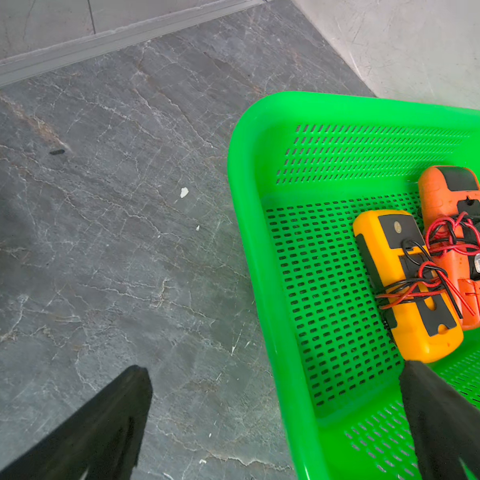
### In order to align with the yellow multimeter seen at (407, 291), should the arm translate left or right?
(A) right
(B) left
A

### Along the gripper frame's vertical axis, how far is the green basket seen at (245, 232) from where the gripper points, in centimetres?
up 1.8 cm

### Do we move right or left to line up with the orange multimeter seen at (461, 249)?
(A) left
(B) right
B

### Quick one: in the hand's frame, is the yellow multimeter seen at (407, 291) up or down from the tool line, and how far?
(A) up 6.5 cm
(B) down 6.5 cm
B

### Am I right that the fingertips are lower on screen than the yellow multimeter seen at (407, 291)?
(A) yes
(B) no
A

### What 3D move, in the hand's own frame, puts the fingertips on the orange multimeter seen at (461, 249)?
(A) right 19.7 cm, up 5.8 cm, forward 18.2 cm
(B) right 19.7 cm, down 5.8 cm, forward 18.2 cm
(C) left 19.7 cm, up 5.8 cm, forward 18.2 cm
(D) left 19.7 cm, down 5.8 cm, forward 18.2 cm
B

